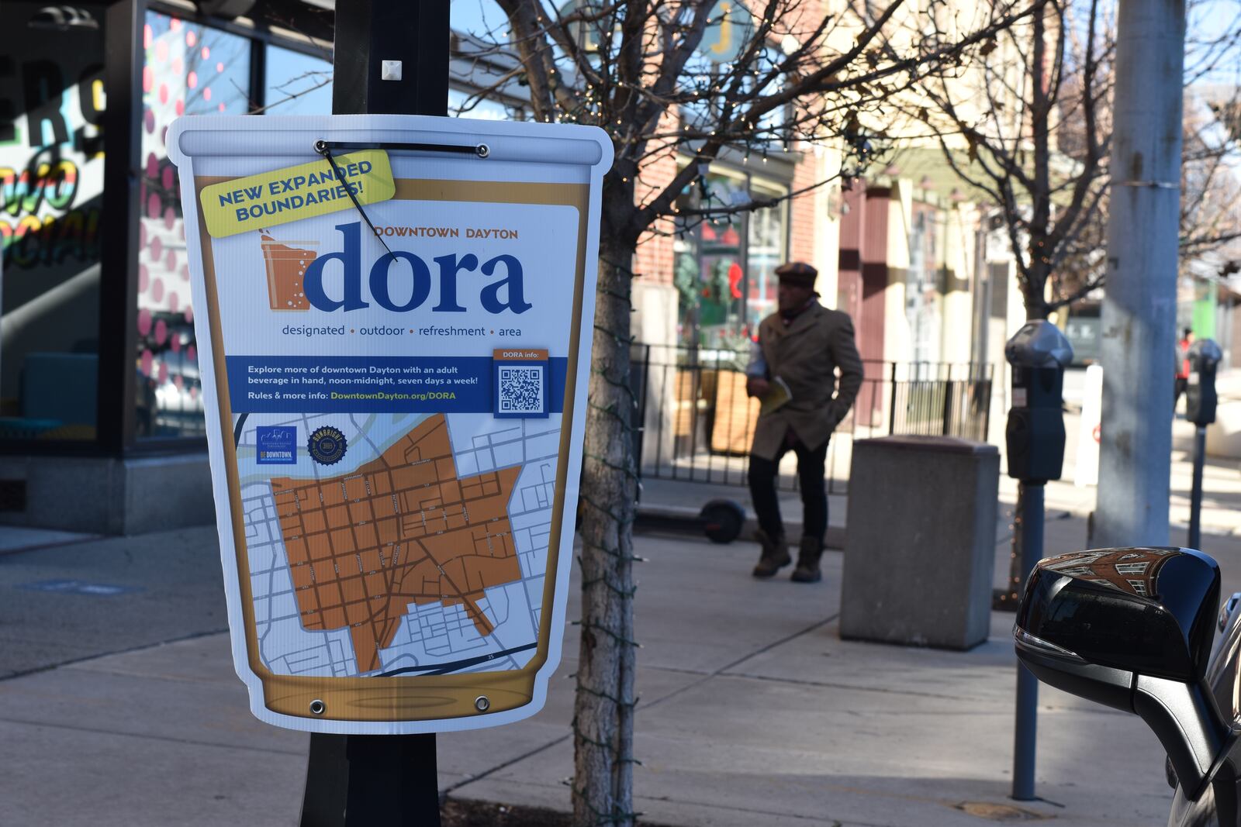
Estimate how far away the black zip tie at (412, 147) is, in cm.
295.9
